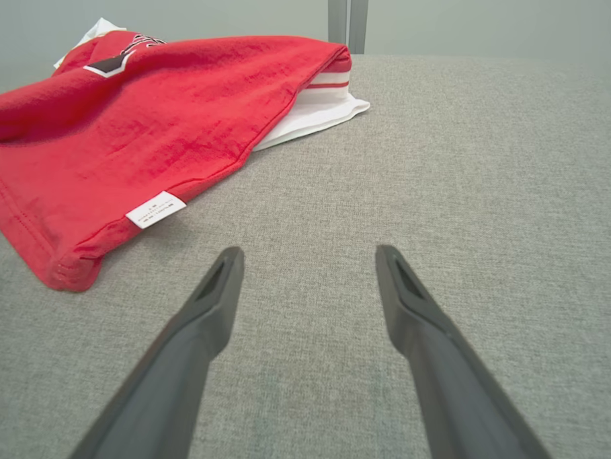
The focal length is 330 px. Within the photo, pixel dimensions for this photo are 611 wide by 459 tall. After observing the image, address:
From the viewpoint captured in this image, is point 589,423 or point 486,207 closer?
point 589,423

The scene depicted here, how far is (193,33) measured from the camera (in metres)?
0.69

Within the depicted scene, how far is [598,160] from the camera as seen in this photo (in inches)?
9.20

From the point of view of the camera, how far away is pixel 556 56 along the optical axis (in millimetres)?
625

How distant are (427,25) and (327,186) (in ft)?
1.94

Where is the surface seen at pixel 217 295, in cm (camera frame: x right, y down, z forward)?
(-2.2, 1.7, 8.4)

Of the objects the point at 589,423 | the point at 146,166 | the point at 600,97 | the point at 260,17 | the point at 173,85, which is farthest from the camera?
the point at 260,17

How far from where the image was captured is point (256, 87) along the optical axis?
246 mm

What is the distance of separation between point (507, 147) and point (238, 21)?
2.061 feet

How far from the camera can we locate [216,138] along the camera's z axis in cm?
22.9

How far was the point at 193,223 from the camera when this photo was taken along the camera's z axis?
0.20 m

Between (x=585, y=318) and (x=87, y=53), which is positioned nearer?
(x=585, y=318)

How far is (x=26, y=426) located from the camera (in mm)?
148

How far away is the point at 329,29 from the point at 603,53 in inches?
20.63

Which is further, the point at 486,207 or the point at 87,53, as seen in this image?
the point at 87,53

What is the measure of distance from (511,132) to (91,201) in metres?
0.31

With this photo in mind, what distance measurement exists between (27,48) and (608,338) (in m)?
1.12

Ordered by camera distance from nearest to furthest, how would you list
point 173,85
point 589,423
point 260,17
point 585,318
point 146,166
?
point 589,423 → point 585,318 → point 146,166 → point 173,85 → point 260,17

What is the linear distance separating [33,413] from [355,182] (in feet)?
0.71

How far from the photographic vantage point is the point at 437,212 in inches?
8.01

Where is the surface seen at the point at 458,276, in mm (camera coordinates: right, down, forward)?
(81, 25, 176)

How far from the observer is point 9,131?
0.25 metres

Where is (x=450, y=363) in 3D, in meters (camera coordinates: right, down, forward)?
(0.030, 0.028, 0.070)
